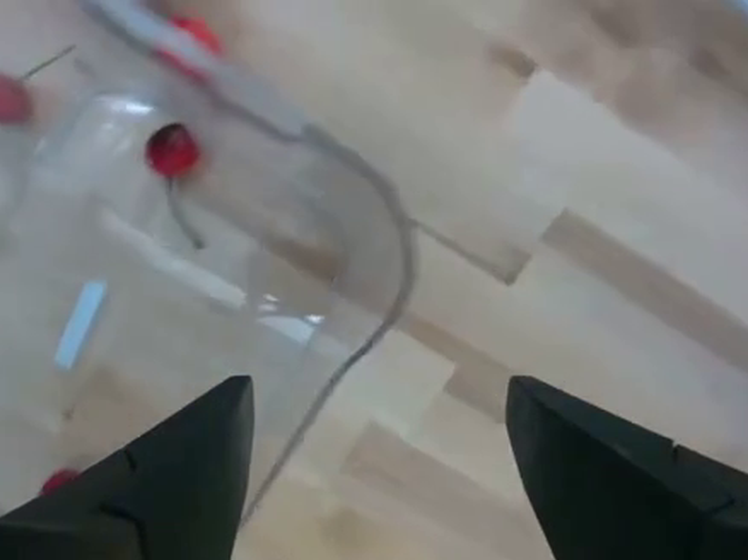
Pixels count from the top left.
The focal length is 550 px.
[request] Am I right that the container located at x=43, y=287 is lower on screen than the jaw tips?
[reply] No
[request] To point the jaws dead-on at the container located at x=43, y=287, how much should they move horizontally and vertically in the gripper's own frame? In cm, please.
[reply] 14.9 centimetres left, then 2.6 centimetres down
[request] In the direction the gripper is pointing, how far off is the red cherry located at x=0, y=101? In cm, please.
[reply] Around 15.5 centimetres
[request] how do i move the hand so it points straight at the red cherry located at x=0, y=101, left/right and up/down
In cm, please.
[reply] 15.7 centimetres left, then 5.5 centimetres up
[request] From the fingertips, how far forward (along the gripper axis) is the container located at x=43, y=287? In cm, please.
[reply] Around 14.6 centimetres
